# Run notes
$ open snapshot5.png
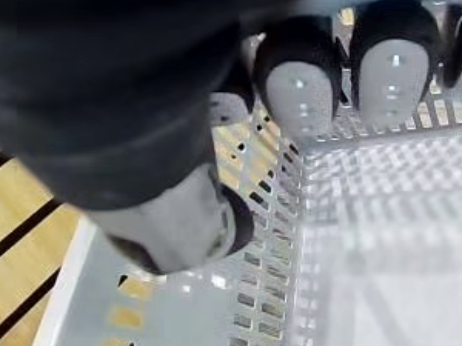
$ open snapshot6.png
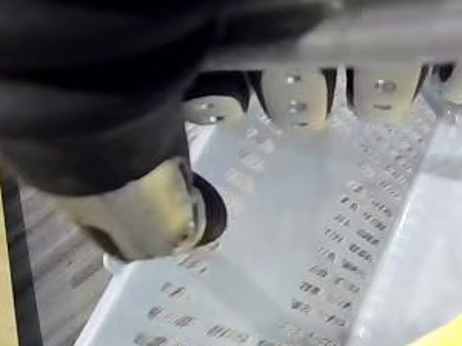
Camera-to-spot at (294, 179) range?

10.2 inches.

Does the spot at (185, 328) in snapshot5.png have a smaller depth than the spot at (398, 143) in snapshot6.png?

Yep.

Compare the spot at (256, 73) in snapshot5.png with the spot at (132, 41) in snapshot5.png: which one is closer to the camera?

The spot at (132, 41) in snapshot5.png.

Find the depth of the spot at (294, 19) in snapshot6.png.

2.6 inches.

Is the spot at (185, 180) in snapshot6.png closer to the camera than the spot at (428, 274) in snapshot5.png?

Yep.

